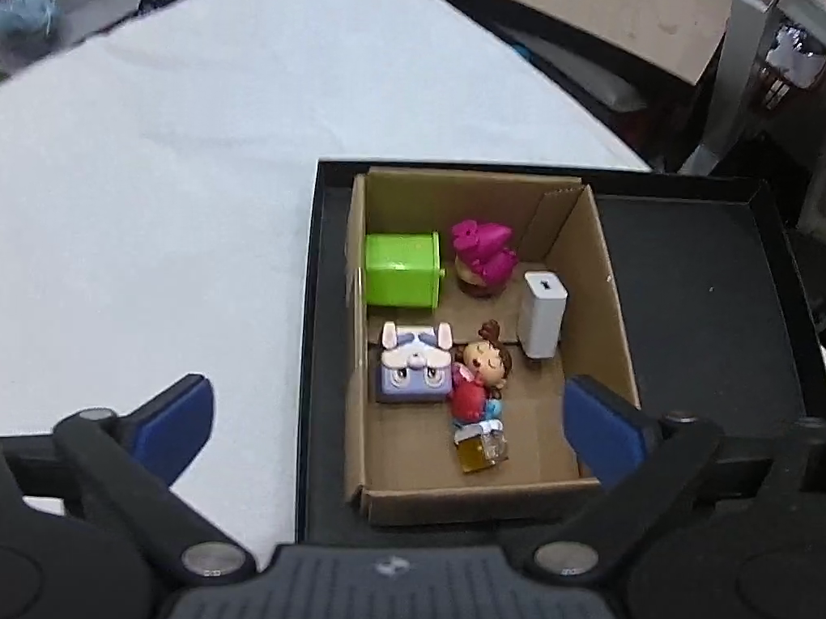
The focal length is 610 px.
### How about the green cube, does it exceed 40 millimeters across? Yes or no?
Yes.

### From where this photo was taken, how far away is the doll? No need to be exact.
Approximately 366 millimeters.

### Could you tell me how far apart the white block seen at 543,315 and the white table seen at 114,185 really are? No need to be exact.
Approximately 356 millimeters.

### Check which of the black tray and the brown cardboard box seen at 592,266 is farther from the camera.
The black tray.

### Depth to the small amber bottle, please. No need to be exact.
Approximately 332 millimeters.

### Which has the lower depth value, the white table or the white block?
The white block.

